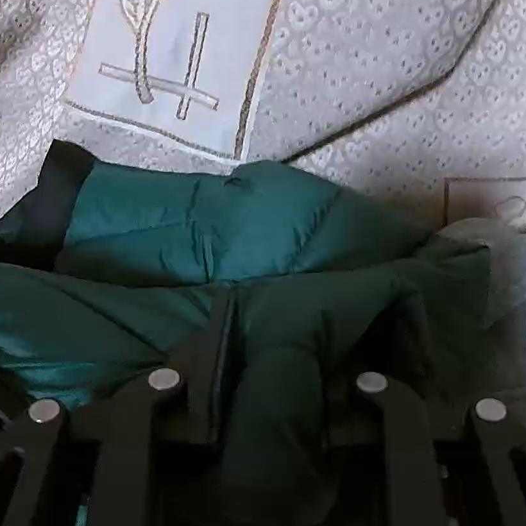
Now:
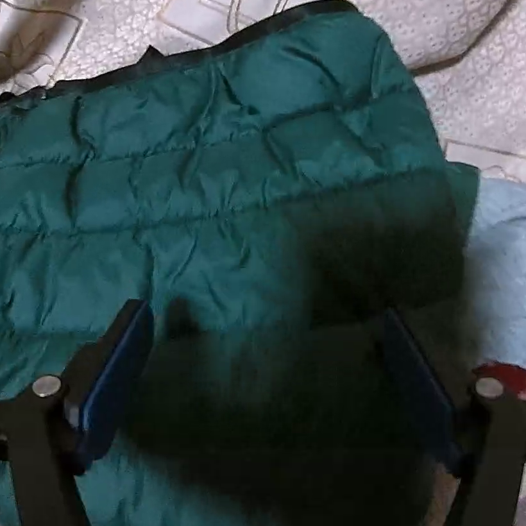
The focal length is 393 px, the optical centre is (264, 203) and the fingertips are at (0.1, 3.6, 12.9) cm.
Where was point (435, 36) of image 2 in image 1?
[409, 57]
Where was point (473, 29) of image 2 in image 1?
[463, 35]
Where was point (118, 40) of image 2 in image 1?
[34, 130]
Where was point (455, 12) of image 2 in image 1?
[433, 17]
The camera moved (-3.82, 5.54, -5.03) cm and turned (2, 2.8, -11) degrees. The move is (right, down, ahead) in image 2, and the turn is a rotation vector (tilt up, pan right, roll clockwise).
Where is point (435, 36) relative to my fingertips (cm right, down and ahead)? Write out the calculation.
In image 1: (409, 57)
Lens distortion: too large to triangulate
Estimated depth ≈ 20.0 cm
Right of the camera ≈ 10.1 cm
Down from the camera ≈ -9.8 cm
From the fingertips = (right, down, depth) − fingertips = (10.1, -9.8, 20.0) − (0.1, 3.6, 12.9) = (10.0, -13.4, 7.1) cm
Would closing now pinch that exact spot? no
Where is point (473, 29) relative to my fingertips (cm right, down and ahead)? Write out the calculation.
In image 1: (463, 35)
Lens distortion: too large to triangulate
Estimated depth ≈ 19.7 cm
Right of the camera ≈ 12.7 cm
Down from the camera ≈ -10.6 cm
From the fingertips = (right, down, depth) − fingertips = (12.7, -10.6, 19.7) − (0.1, 3.6, 12.9) = (12.6, -14.2, 6.8) cm
Would closing now pinch that exact spot? no
